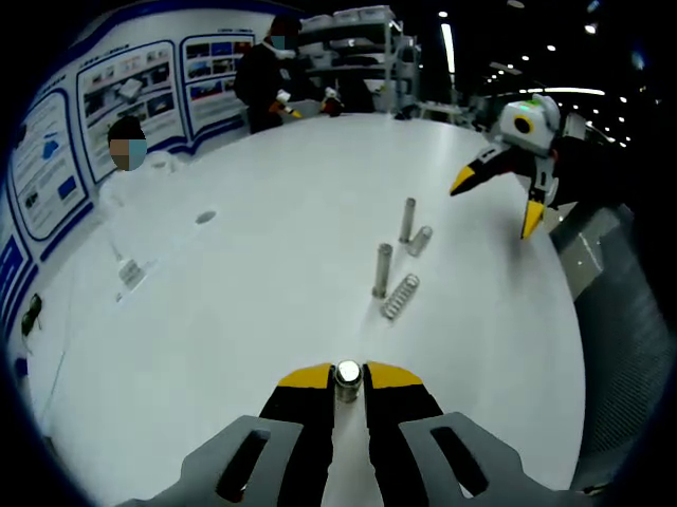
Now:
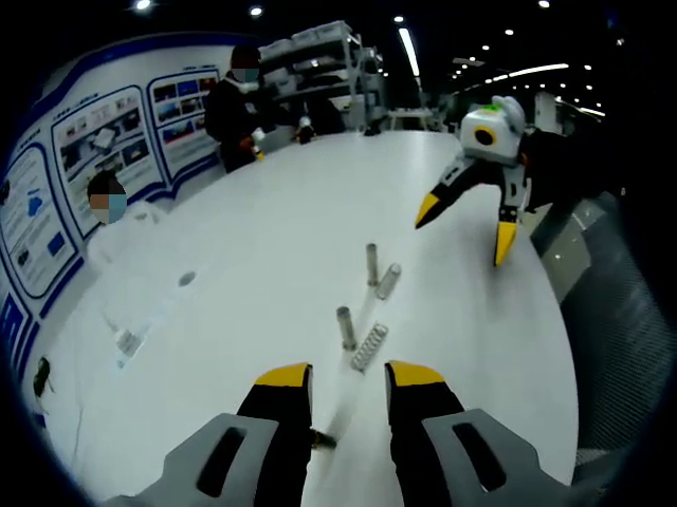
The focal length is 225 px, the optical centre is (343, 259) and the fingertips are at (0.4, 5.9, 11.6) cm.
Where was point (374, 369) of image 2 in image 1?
[403, 320]
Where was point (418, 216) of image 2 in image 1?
[453, 184]
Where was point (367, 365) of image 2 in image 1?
[396, 315]
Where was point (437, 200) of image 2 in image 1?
[473, 173]
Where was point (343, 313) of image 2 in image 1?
[384, 250]
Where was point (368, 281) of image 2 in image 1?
[400, 237]
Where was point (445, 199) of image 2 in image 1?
[480, 175]
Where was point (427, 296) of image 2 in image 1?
[455, 261]
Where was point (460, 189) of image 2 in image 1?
[493, 171]
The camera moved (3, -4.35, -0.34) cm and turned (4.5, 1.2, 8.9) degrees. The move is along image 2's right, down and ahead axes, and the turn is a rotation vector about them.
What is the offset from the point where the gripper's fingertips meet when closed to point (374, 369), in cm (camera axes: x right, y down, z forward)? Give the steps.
Same point in image 1: (403, 320)
Lens distortion: too large to triangulate
Depth ≈ 19.4 cm
Right of the camera ≈ 2.9 cm
Down from the camera ≈ 10.5 cm
From the fingertips = (right, down, depth) - fingertips = (2.9, 10.5, 19.4) - (0.4, 5.9, 11.6) = (2.5, 4.6, 7.8) cm
Between the fingers? no
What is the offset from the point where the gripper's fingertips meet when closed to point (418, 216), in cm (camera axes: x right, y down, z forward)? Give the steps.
Same point in image 1: (453, 184)
Lens distortion: too large to triangulate
Depth ≈ 27.0 cm
Right of the camera ≈ 9.4 cm
Down from the camera ≈ -5.5 cm
From the fingertips = (right, down, depth) - fingertips = (9.4, -5.5, 27.0) - (0.4, 5.9, 11.6) = (9.0, -11.4, 15.4) cm
Between the fingers? no
